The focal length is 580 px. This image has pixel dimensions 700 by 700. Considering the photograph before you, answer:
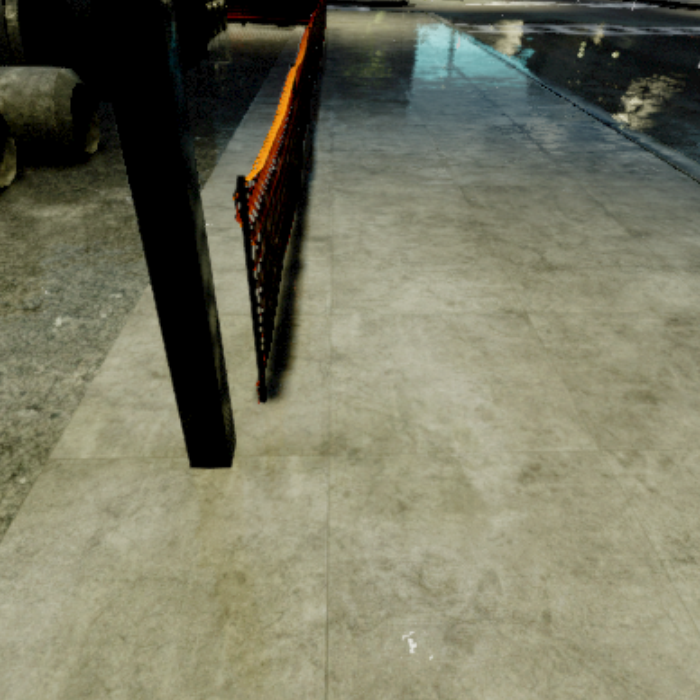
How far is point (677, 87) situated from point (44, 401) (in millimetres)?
13388

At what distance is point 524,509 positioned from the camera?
92.7 inches

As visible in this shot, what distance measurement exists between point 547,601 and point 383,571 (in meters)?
0.59

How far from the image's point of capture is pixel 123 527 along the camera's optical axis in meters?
2.29

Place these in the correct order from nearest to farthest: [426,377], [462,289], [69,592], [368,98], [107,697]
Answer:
[107,697]
[69,592]
[426,377]
[462,289]
[368,98]

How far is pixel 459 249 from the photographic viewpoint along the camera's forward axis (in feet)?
14.7

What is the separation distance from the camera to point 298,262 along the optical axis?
4272 millimetres

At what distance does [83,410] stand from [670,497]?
107 inches

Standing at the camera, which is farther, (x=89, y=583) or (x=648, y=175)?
(x=648, y=175)

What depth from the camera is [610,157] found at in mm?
6598

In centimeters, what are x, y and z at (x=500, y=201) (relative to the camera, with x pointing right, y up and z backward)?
(141, 139, -538)

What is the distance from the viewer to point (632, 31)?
21.3m

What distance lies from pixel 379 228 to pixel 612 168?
313cm

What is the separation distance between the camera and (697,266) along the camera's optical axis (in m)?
4.25

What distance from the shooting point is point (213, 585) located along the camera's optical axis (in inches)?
81.7

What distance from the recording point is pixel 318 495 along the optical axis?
95.4 inches

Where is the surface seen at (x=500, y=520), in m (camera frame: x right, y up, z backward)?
(0.61, -0.69, -2.31)

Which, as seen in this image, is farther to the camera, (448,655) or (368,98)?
(368,98)

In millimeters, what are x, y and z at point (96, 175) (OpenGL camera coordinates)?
(-2769, 1906, -6377)

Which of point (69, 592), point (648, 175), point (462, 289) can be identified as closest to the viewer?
point (69, 592)

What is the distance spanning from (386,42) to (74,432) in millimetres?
15569

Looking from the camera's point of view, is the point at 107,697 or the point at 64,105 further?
the point at 64,105

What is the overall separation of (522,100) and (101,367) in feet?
27.8
